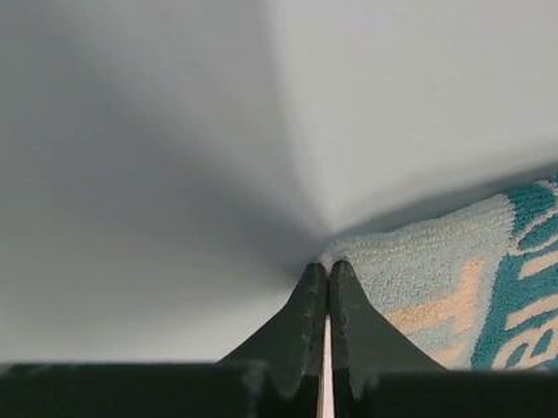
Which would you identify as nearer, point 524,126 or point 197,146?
point 197,146

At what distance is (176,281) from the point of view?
0.134m

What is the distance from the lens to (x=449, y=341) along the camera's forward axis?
0.185m

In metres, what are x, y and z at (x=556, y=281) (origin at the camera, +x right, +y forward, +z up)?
(0.107, 0.189, -0.028)

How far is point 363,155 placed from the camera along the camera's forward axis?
5.15 inches

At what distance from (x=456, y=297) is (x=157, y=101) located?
119mm

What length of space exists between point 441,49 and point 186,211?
71mm

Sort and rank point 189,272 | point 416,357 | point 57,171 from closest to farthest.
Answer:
1. point 416,357
2. point 57,171
3. point 189,272

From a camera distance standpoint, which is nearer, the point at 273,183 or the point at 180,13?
the point at 180,13

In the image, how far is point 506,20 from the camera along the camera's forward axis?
12.2 cm

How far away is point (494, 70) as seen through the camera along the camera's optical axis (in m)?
0.130

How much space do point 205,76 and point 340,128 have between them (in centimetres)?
3.5

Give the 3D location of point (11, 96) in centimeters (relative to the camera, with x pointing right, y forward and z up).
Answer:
(-4.7, 9.6, 2.0)

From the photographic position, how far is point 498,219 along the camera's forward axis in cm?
15.3

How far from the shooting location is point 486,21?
0.395ft

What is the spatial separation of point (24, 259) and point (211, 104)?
0.170 feet

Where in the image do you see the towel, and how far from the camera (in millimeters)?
(542, 275), 183 millimeters

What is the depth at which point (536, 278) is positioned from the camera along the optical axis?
0.182m
